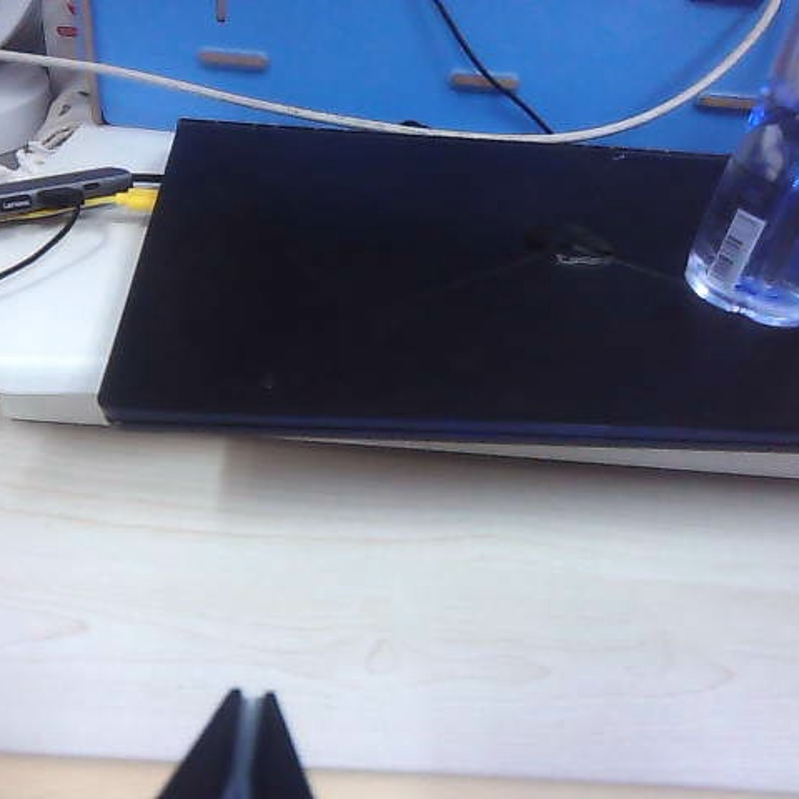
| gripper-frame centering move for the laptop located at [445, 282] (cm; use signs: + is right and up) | 5.5, -2.5 |
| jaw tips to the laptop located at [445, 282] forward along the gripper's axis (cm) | 22.2 |
